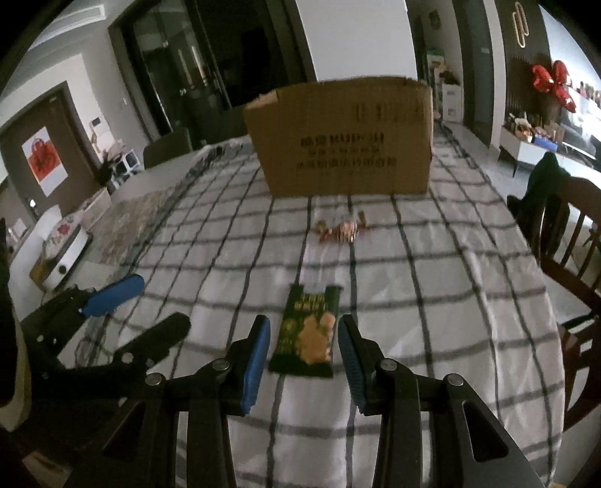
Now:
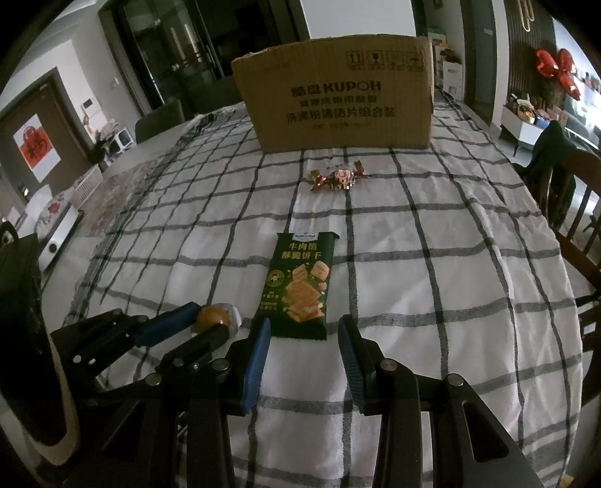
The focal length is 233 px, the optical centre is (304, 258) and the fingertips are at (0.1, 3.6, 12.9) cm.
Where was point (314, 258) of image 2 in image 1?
[322, 308]
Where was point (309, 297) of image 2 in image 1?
[318, 343]
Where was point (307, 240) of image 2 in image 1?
[316, 293]
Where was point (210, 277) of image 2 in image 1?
[229, 321]
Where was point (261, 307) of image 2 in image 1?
[277, 351]
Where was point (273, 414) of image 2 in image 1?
[289, 439]
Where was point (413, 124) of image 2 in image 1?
[413, 173]
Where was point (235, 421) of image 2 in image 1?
[254, 444]
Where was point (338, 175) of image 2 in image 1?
[343, 229]
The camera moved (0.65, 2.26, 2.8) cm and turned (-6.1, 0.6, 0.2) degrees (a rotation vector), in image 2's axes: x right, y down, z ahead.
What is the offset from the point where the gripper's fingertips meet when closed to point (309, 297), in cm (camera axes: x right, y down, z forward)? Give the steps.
Same point in image 1: (318, 343)
Lens distortion: too large to triangulate
Depth ≈ 15.4 cm
Right of the camera = (x − centre x) × depth / focal length = (309 − 304) × 15.4 / 233 = 0.3 cm
Down from the camera = (y − centre y) × depth / focal length = (297 − 258) × 15.4 / 233 = 2.6 cm
From the fingertips = (right, down, depth) − fingertips = (0.3, 2.6, 15.4) − (0.1, 3.6, 12.9) = (0.2, -1.0, 2.5) cm
Between the fingers? no
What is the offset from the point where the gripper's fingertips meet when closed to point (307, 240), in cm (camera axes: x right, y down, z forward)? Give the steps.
Same point in image 1: (316, 293)
Lens distortion: small
Corrected for the turn = (316, 293) rotated by (6.1, -0.6, -0.2) degrees = (314, 268)
Parallax in y = 268 − 240 = 28 px
Pixels from centre = 268 − 258 = 10 px
Depth = (focal length × move down − pixels from centre × move ahead) / parallax = (233 × 2.26 − 10 × 2.8) / 28 = (526.58 − 28) / 28 = 498.58 / 28 = 17.8 cm
Right of the camera = (x − centre x) × depth / focal length = (307 − 304) × 17.8 / 233 = 0.2 cm
Down from the camera = (y − centre y) × depth / focal length = (240 − 258) × 17.8 / 233 = -1.4 cm
From the fingertips = (right, down, depth) − fingertips = (0.2, -1.4, 17.8) − (0.1, 3.6, 12.9) = (0.1, -5.0, 4.9) cm
Between the fingers? no
